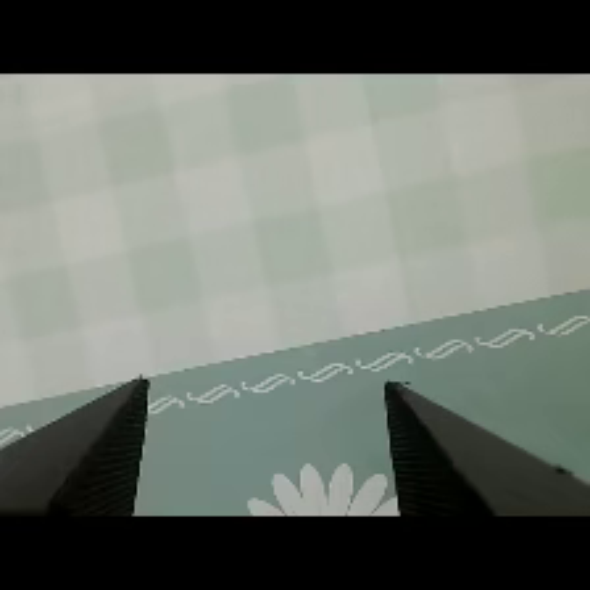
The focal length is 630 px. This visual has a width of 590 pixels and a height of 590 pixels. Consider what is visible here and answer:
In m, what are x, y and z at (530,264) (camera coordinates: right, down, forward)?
(0.146, -0.023, 0.361)

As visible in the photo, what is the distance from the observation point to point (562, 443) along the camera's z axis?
14.45 inches

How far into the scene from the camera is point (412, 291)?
14.57 inches

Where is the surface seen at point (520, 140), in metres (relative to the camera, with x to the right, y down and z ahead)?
(0.138, -0.093, 0.356)

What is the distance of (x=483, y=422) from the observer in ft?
1.217

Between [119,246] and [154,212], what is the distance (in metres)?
0.030

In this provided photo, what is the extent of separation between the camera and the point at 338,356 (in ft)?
1.239

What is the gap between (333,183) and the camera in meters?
0.370

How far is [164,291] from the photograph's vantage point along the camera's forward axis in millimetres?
387

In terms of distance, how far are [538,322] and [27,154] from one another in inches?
12.67

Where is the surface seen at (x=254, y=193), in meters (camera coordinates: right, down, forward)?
(-0.012, -0.066, 0.376)

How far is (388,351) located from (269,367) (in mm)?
71

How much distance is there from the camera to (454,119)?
35.9 centimetres

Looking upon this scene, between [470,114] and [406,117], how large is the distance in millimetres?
35

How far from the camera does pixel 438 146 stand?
36.1cm

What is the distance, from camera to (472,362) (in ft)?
1.211

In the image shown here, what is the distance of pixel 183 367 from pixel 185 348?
12 millimetres

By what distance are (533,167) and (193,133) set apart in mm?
197
